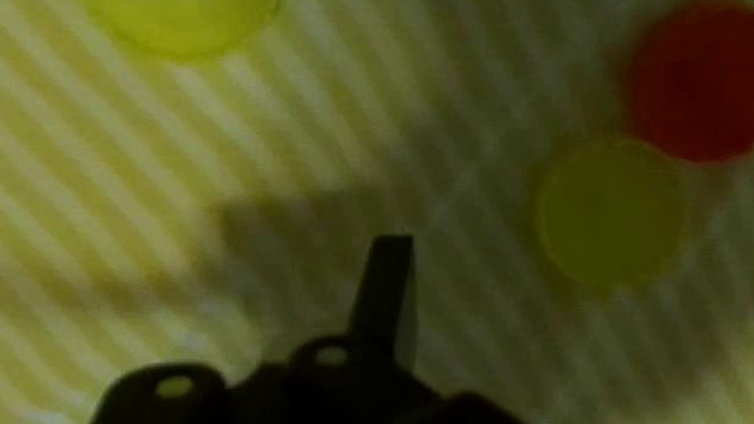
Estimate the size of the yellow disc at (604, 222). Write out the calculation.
True size ~ 3.2 cm
Edges: (574, 283), (644, 143)
Size in the image = sqrt((644 - 574)**2 + (283 - 143)**2) = 157 px
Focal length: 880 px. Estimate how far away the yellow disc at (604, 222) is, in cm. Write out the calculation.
Distance = focal length * true size / size in the image = 880 * 3.2 / 157 = 17.9 cm
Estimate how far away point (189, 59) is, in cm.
14.9
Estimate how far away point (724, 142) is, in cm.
16.5
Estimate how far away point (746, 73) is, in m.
0.16
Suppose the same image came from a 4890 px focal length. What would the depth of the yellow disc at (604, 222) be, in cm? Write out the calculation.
Distance = focal length * true size / size in the image = 4890 * 3.2 / 157 = 99.7 cm
